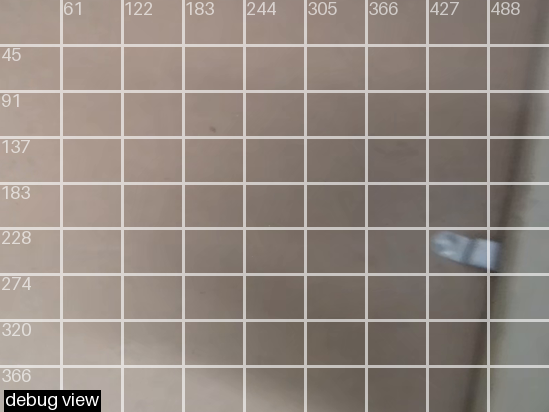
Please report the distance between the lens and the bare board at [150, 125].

188 mm

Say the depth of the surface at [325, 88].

188 mm

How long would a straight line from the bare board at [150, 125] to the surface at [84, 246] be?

54 mm

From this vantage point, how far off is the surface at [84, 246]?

180 mm

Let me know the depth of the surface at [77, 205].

183 mm

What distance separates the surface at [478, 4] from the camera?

191 mm

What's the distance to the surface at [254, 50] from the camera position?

192 mm

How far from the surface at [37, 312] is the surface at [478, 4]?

194 mm

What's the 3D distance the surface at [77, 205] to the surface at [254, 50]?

92 mm

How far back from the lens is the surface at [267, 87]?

189 mm

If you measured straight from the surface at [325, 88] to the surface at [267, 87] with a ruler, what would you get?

20 mm

